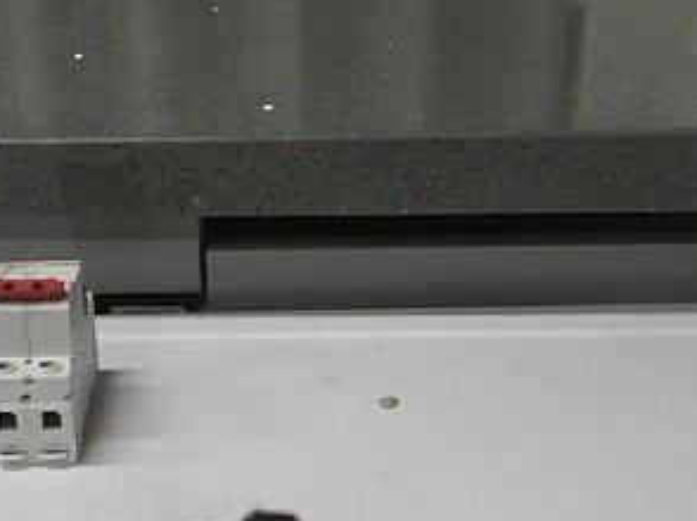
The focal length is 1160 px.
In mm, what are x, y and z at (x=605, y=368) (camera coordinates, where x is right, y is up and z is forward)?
(116, -49, 546)

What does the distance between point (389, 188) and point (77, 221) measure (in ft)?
0.504

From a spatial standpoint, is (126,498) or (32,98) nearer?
(126,498)

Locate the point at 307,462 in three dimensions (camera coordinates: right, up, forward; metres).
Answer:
(-0.017, -0.081, 0.467)

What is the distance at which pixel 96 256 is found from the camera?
0.577 m

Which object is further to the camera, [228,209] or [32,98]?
[32,98]

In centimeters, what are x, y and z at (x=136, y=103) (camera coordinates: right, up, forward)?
(-10.9, 8.1, 59.3)

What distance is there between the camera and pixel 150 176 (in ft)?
1.782

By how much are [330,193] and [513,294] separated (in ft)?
0.377

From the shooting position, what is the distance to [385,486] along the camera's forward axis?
454mm

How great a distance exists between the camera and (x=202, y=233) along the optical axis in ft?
1.909

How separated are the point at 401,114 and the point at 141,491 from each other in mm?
230

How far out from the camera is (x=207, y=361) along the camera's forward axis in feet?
1.777

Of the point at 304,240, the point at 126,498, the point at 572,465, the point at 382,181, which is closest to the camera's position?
the point at 126,498

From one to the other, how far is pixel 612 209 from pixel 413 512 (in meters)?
0.196

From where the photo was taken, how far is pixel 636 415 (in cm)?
50.8

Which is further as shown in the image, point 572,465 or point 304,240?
point 304,240

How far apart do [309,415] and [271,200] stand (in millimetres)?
109

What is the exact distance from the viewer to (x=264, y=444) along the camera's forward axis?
0.478m

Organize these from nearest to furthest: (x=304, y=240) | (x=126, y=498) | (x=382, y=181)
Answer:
(x=126, y=498), (x=382, y=181), (x=304, y=240)

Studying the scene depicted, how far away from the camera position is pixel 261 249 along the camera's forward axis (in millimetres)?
583

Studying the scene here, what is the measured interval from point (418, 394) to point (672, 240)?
16.3 centimetres

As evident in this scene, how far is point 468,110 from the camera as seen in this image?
58.0 centimetres
